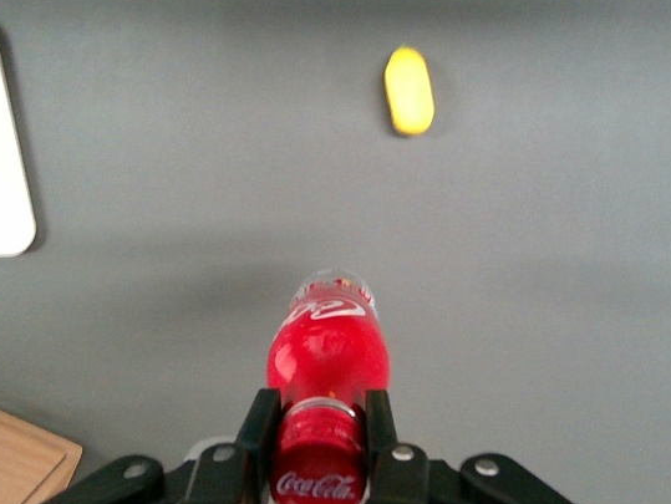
From the viewpoint of this photo, the spot at (583, 215) is 56 cm away.
The estimated depth of the spot at (374, 130) from the camera is 53 cm.
Of the two, the spot at (270, 232) and the spot at (579, 472), the one nearest the camera is the spot at (270, 232).
A straight line from the spot at (263, 347) to the spot at (579, 472) would be 47 cm long.
The distance between the lens and the spot at (173, 120) is 53 cm.
Between the spot at (263, 347) and the spot at (310, 350), the one closer to the camera is the spot at (310, 350).
